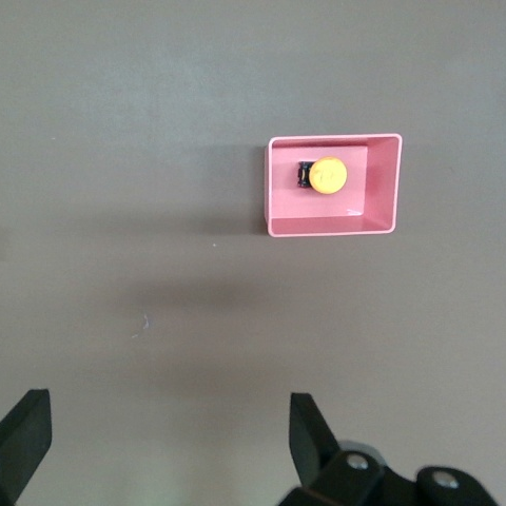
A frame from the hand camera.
How far is the yellow button at (328, 176) from where the fingertips are? [inches] A rough figure will do. Write numbers in words.

Thirteen inches.

How far is the pink box at (363, 208) from where the fingertips are? [inches] A rough figure will do. Write numbers in words.

Seventeen inches.

